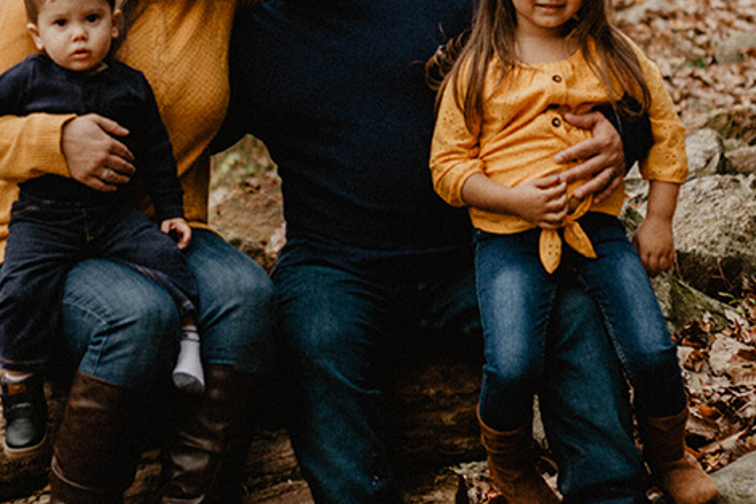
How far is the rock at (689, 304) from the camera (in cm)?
485.5
